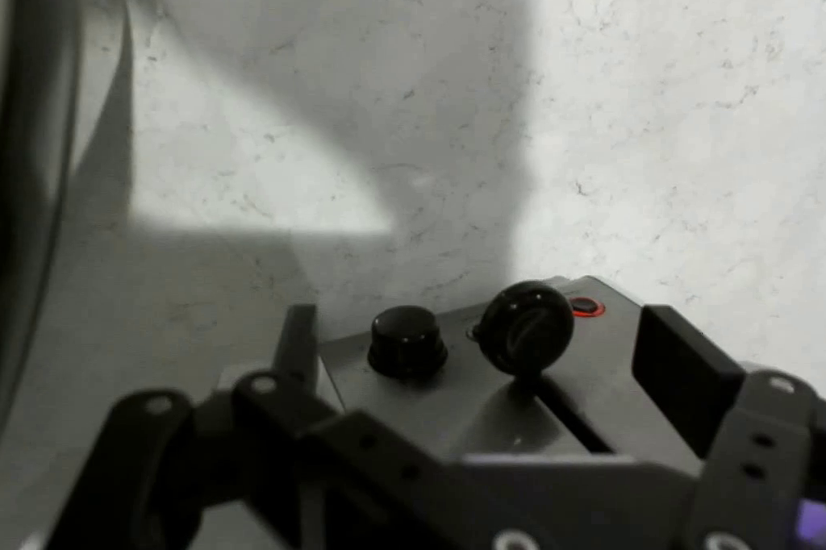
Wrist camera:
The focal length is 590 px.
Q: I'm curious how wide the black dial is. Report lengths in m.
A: 0.027 m
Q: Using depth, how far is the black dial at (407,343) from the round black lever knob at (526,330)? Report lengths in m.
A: 0.042 m
